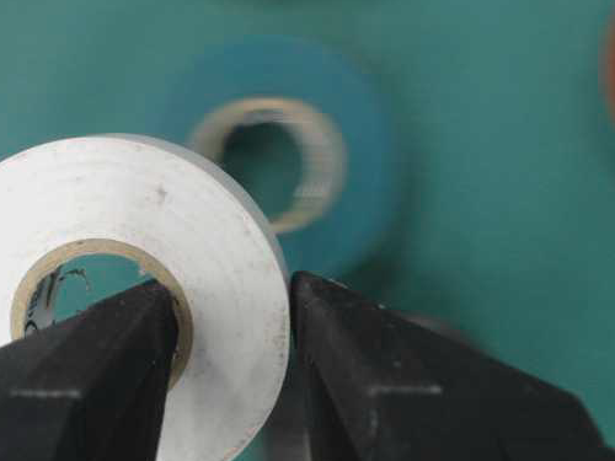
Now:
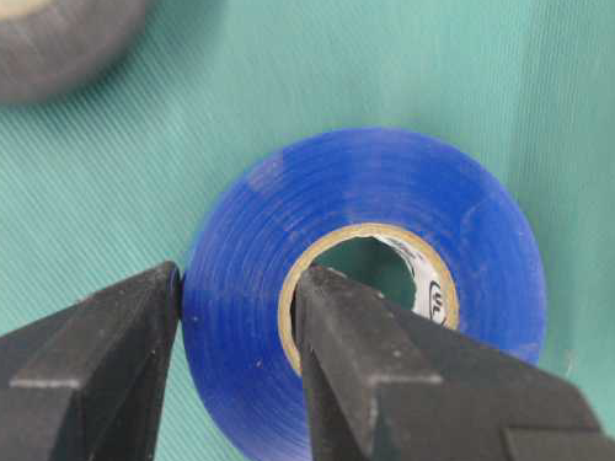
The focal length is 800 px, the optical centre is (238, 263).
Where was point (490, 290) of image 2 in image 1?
out of view
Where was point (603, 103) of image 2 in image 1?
out of view
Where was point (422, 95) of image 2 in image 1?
out of view
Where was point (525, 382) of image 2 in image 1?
on the gripper
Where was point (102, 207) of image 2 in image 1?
out of view
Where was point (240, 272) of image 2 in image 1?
out of view
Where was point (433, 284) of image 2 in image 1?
out of view
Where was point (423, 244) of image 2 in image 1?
out of view
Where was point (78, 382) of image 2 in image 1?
on the gripper
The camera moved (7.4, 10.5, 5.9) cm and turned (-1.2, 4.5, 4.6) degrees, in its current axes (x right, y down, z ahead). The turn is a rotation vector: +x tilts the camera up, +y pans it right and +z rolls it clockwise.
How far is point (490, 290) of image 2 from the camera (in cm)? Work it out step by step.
In image 1: out of view, so can't triangulate
Depth ≈ 16.4 cm
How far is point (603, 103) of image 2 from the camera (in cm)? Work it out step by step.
In image 1: out of view, so can't triangulate
Depth ≈ 19.1 cm
